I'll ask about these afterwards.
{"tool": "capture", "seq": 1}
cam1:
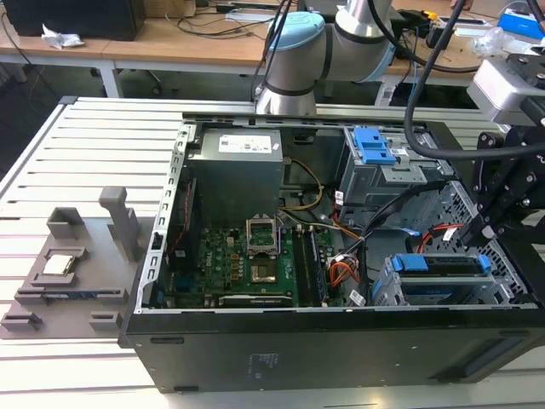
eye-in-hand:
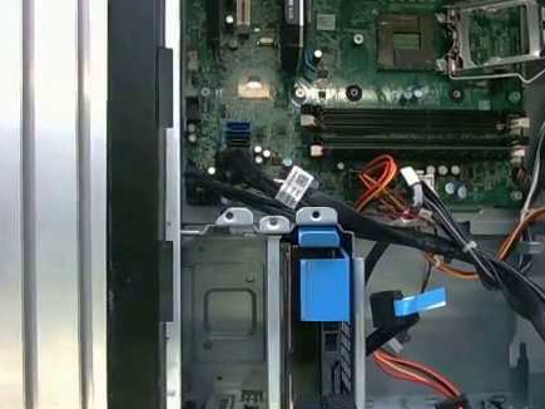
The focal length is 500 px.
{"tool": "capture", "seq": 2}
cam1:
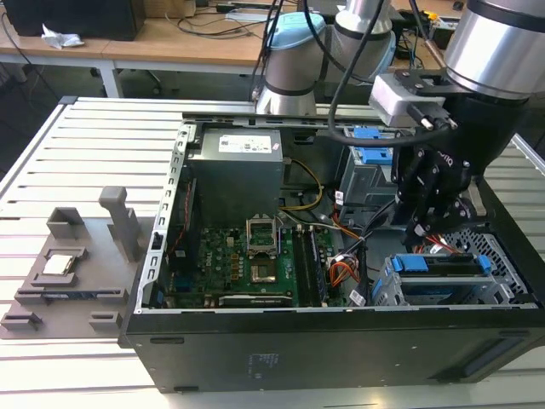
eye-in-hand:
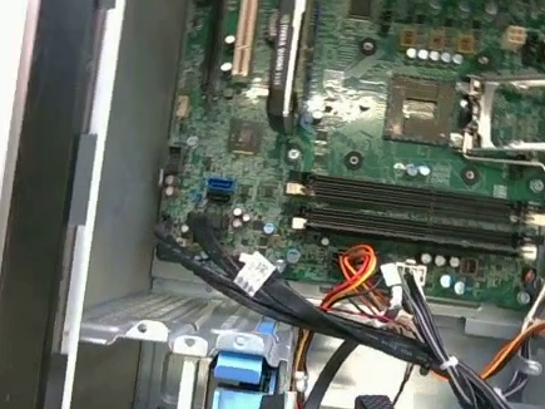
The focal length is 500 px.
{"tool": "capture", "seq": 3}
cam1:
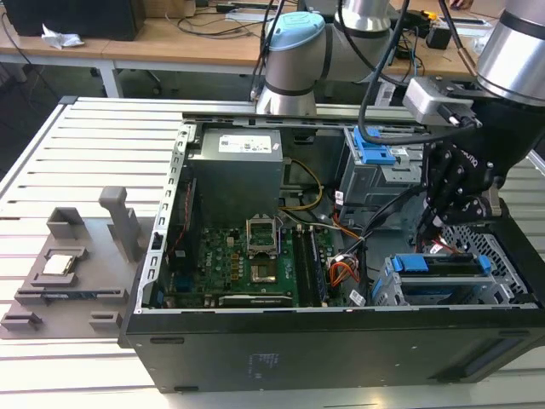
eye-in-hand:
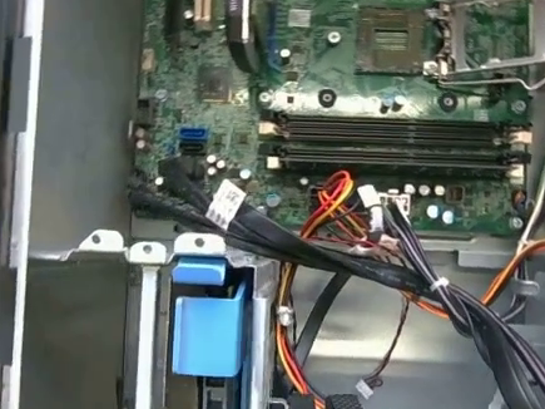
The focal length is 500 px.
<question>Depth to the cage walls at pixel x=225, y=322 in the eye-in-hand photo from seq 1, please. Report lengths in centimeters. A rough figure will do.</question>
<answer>about 36 centimetres</answer>
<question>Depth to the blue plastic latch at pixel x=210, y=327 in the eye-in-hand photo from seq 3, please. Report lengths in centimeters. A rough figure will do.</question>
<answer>about 17 centimetres</answer>
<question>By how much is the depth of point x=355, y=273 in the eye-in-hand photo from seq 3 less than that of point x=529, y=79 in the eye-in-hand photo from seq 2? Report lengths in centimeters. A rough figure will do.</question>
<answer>5 centimetres</answer>
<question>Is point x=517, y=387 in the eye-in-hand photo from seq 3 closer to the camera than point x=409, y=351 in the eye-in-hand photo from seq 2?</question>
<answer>yes</answer>
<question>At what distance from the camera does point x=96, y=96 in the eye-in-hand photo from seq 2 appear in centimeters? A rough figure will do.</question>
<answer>about 18 centimetres</answer>
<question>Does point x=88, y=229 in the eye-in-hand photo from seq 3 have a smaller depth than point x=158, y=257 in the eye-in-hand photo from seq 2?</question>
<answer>yes</answer>
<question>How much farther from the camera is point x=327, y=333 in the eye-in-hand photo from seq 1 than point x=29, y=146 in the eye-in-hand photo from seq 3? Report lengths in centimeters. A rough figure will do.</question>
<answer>4 centimetres</answer>
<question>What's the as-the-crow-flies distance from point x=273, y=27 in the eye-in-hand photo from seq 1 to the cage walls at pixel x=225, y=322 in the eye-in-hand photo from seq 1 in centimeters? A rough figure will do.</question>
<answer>about 21 centimetres</answer>
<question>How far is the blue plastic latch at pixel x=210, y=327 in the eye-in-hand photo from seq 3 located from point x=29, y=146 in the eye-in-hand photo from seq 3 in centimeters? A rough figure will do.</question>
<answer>about 8 centimetres</answer>
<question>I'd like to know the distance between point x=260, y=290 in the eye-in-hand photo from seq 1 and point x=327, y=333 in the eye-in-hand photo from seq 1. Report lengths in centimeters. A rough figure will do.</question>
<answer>about 15 centimetres</answer>
